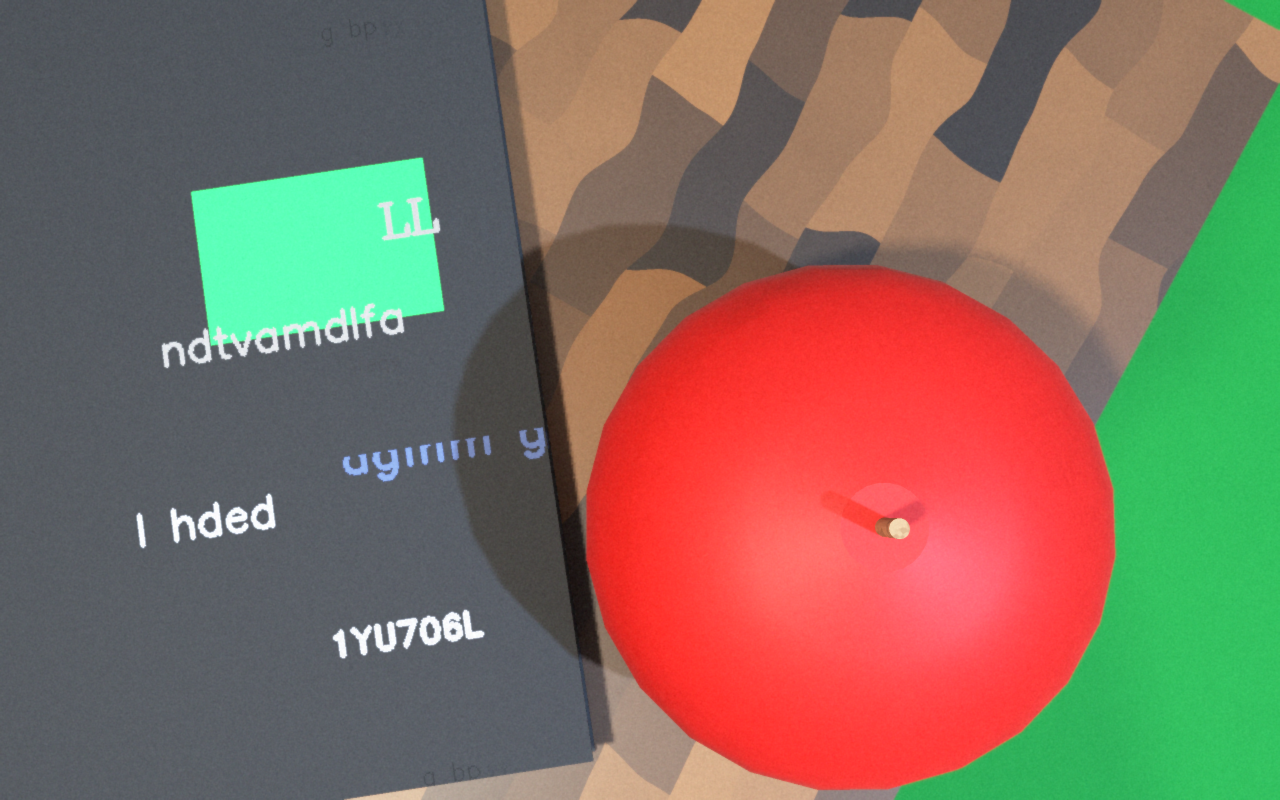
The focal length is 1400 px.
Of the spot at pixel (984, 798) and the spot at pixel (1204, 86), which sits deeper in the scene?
It would be the spot at pixel (984, 798).
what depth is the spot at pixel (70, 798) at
About 23.8 centimeters.
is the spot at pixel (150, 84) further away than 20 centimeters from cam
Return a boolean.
true
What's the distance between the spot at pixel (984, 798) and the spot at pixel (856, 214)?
~96.4 centimeters
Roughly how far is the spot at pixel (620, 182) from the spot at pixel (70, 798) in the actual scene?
~14.3 centimeters
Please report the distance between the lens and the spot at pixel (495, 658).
24.0 centimeters.
